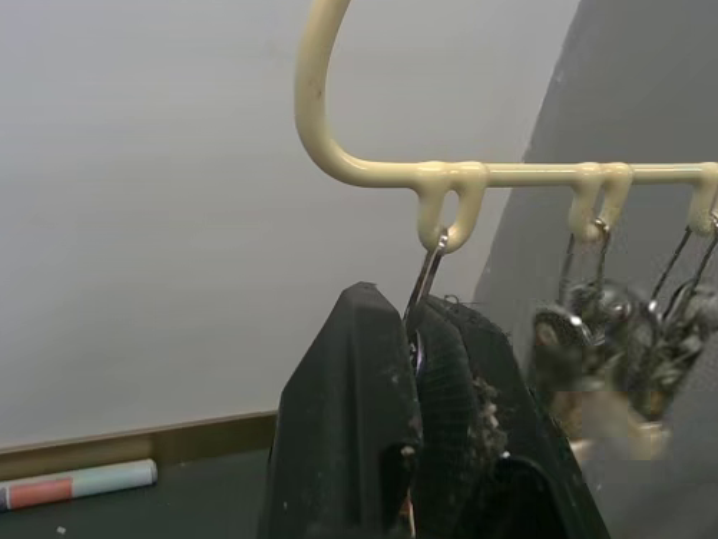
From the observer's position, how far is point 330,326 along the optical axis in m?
0.083

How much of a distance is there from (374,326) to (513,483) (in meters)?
0.027

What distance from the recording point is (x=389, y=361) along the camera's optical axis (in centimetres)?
7.1

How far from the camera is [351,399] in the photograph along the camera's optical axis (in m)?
0.066

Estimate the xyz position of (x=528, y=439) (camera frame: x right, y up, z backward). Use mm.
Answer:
(19, -20, -65)

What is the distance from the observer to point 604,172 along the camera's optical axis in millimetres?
140

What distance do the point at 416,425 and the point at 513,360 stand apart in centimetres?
2.0

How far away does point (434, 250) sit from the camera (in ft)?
0.413

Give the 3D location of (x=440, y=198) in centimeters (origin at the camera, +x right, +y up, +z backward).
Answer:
(1.6, 1.4, -11.1)

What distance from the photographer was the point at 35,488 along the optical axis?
2.964 feet

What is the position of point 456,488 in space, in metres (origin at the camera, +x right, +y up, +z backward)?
(0.011, -0.025, -0.064)

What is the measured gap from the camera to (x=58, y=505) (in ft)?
3.095

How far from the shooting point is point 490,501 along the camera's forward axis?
6.4 cm

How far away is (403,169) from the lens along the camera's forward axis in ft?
0.367
